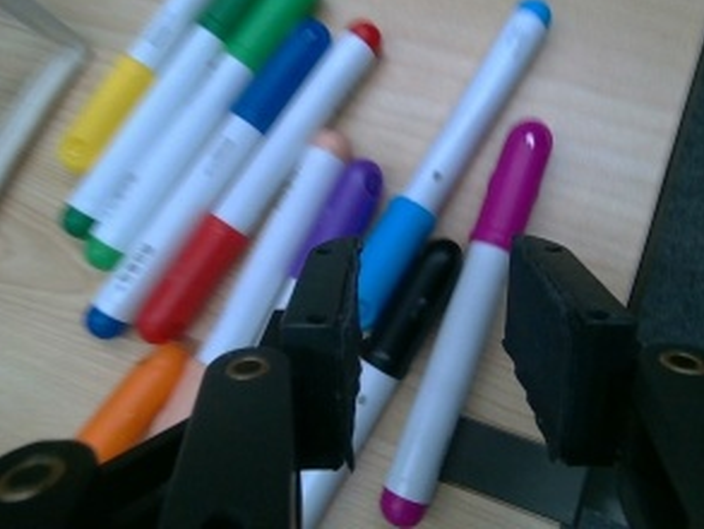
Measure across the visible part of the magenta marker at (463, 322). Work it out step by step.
Physical span: about 1.5 cm
Edges: (442, 315), (488, 331)
Span in the image = sqrt((488 - 442)^2 + (331 - 315)^2) = 49 px
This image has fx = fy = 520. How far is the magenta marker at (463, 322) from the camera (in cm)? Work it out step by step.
Distance from the camera = focal length * physical span / span in the image = 520 * 1.5 / 49 = 15.9 cm
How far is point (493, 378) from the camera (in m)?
0.173
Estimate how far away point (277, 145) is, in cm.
18.2
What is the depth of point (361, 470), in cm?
17.1
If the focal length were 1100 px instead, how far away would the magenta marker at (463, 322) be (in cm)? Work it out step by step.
Distance from the camera = focal length * physical span / span in the image = 1100 * 1.5 / 49 = 33.7 cm
